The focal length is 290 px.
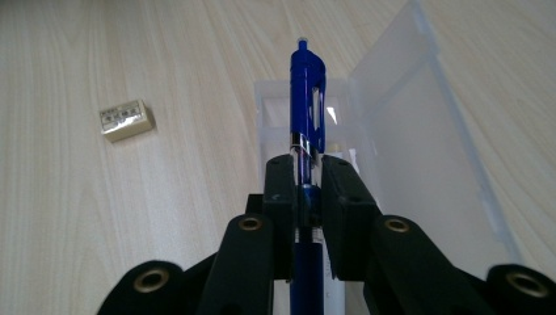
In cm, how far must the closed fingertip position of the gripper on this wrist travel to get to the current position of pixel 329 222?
3.5

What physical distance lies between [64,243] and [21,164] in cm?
7.0

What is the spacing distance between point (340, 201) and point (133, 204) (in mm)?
165

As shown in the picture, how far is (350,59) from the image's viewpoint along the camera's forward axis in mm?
257

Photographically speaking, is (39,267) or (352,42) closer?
(39,267)

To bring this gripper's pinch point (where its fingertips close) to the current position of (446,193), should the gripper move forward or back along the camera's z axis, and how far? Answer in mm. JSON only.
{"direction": "forward", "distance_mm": 21}

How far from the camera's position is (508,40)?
280 mm

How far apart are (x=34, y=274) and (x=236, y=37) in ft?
0.76

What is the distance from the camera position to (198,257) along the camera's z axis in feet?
0.58

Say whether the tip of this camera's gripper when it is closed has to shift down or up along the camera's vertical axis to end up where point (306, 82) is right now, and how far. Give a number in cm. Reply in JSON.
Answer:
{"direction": "up", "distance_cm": 3.4}

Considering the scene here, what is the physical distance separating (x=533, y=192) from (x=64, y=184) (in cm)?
33.5

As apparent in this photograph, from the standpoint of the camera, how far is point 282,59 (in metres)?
0.25

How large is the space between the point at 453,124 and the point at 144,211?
7.35 inches

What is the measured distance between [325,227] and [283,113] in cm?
15.5

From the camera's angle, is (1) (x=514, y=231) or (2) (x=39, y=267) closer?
(2) (x=39, y=267)

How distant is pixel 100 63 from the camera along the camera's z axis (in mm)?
240

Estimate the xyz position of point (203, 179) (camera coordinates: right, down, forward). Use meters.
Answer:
(-0.052, 0.015, 0.201)

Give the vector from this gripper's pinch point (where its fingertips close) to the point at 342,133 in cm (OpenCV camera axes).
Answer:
(4.2, -2.5, 11.1)

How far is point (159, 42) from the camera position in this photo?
25.4 cm

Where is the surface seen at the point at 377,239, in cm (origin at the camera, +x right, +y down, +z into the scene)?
(2.3, 1.9, 6.6)

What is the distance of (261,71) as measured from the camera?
9.69 inches

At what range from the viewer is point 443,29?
283 mm

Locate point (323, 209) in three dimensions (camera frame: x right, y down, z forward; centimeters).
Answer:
(1.4, 1.6, 8.7)

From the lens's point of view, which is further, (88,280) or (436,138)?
(88,280)

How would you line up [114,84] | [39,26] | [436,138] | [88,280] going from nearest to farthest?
[436,138]
[88,280]
[114,84]
[39,26]

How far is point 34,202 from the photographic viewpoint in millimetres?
188

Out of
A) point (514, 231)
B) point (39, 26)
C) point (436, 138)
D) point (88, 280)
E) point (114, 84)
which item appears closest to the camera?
point (436, 138)
